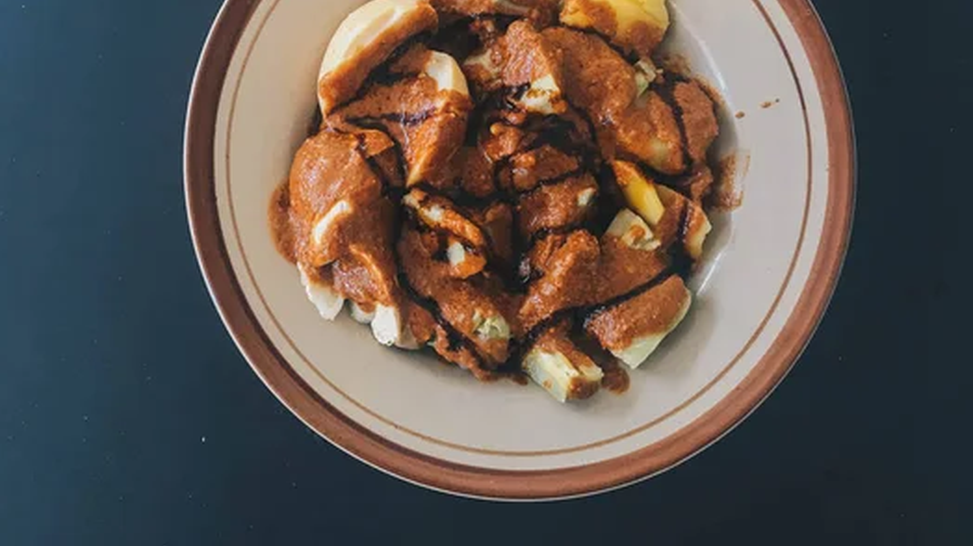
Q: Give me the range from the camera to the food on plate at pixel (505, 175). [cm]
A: 52
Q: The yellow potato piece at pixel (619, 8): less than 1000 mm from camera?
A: Yes
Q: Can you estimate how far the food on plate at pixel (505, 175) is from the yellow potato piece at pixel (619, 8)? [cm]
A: 7
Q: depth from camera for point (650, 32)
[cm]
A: 52
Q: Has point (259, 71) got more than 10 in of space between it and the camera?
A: Yes
